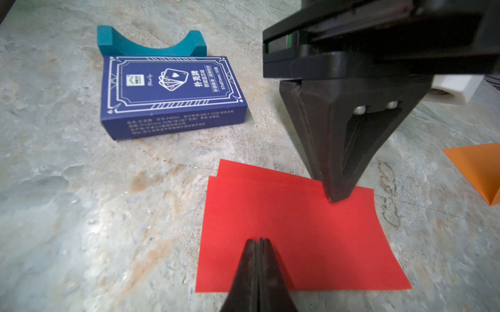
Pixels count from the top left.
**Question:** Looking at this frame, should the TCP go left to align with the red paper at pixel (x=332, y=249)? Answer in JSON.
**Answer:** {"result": false}

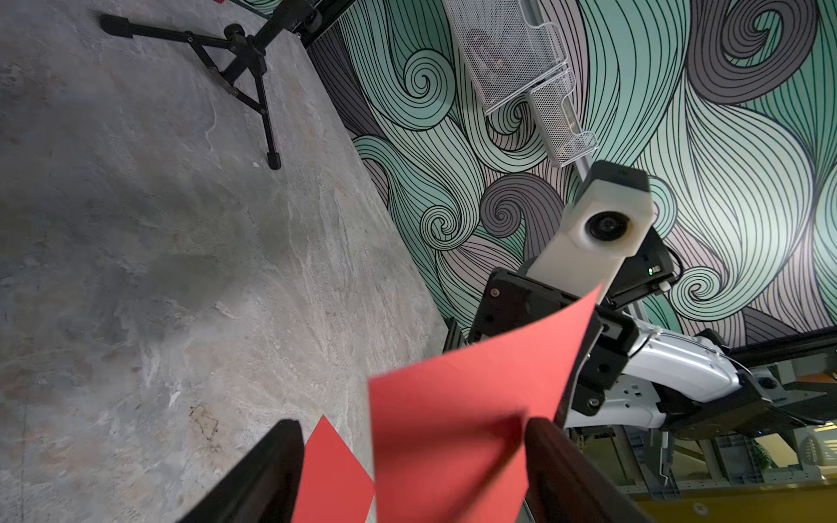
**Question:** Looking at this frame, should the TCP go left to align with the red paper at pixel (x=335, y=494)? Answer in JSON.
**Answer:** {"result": true}

